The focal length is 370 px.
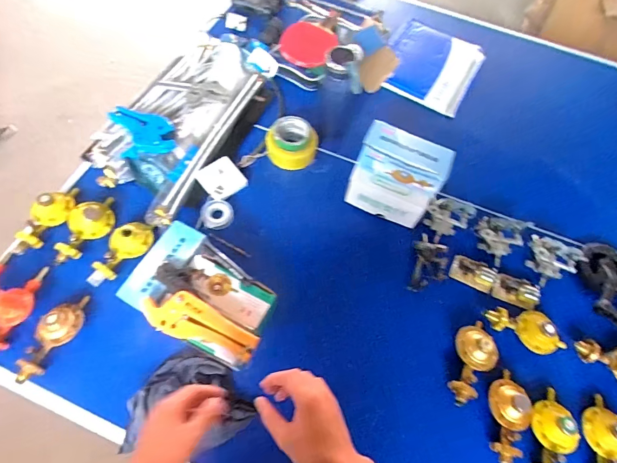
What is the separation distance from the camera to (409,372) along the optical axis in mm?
761

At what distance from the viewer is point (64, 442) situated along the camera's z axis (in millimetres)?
1316

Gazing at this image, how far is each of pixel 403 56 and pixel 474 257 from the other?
0.69m

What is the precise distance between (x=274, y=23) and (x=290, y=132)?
436 millimetres

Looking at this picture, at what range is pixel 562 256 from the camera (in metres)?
0.81

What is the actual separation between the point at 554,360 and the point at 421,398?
0.869 ft

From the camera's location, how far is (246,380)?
690 millimetres

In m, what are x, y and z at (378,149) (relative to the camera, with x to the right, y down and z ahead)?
(0.146, -0.171, 0.764)

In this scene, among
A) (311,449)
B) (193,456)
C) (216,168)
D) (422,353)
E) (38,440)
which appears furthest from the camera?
(38,440)

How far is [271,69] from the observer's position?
1.01m

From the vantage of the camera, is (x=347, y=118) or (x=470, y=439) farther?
(x=347, y=118)

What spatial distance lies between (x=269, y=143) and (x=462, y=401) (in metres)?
0.68

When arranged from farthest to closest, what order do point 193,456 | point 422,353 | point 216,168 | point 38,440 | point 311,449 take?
point 38,440 → point 216,168 → point 422,353 → point 193,456 → point 311,449

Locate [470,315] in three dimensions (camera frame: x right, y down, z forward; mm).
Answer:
(334, 174, 754)

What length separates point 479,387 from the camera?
66.3 centimetres

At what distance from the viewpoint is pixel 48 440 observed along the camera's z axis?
1303 millimetres

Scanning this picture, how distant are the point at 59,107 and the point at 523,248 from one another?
2.06 m

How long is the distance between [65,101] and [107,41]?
41.9 cm

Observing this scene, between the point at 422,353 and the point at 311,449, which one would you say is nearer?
the point at 311,449

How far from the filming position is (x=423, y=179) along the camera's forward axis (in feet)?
2.54

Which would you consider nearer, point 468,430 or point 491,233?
point 468,430

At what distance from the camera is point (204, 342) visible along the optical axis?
2.085 feet

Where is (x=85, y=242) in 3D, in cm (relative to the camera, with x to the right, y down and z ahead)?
(-46.7, 2.4, 76.7)
